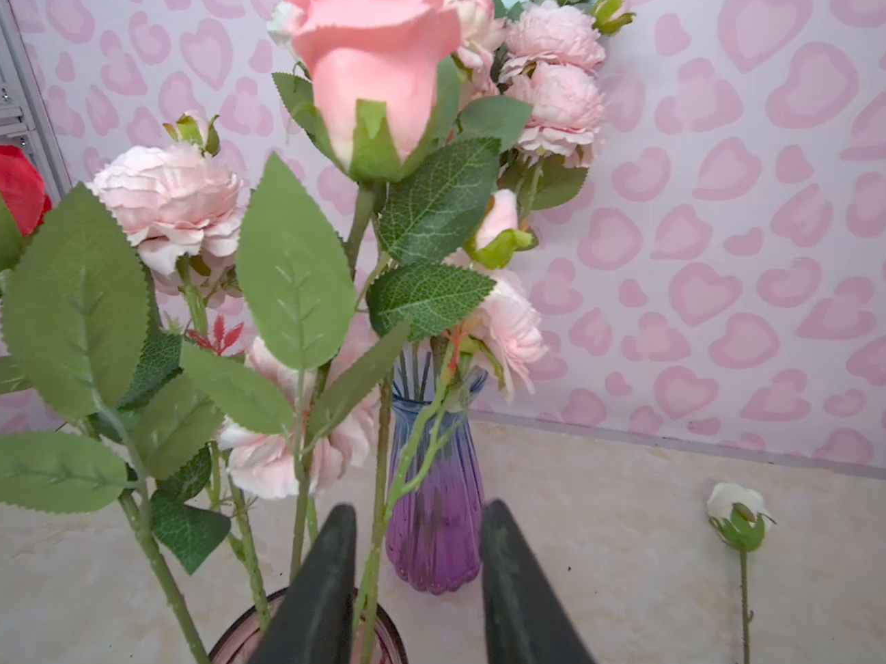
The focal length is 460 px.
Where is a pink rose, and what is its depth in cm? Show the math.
Pixel: (374, 39)
Endpoints: (314, 85), (455, 9)
Span in the image = √((455 − 314)² + (85 − 9)²) = 160 px
Real span ≈ 4.6 cm
Depth = focal length × real span / span in the image = 460 × 4.6 / 160 = 13.2 cm
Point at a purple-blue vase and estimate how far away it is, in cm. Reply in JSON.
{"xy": [433, 515], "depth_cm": 41.3}
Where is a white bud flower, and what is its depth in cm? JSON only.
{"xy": [739, 511], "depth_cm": 44.9}
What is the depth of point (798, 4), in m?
0.417
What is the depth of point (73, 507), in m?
0.152
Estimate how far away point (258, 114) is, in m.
0.592
